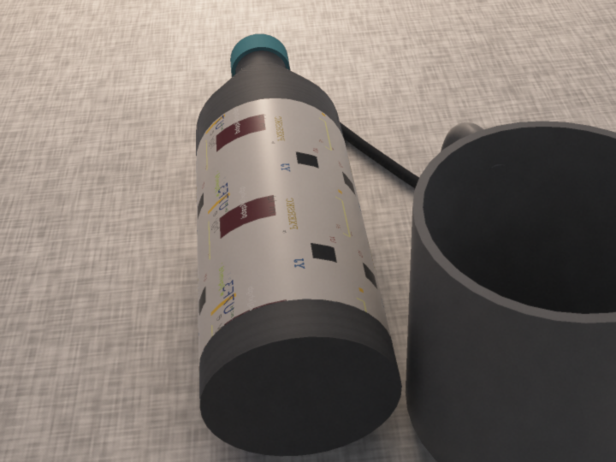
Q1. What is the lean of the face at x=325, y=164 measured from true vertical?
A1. 52°

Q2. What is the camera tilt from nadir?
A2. 46°

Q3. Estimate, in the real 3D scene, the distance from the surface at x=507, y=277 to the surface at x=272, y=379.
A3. 11.0 cm

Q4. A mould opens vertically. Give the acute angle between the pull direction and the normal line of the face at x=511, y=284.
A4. 90°

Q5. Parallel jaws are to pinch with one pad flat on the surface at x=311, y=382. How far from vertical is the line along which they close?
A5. 90°

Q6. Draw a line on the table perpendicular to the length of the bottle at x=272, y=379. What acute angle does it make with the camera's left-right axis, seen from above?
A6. 3°

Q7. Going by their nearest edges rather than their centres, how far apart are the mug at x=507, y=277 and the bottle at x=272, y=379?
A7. 0.5 cm

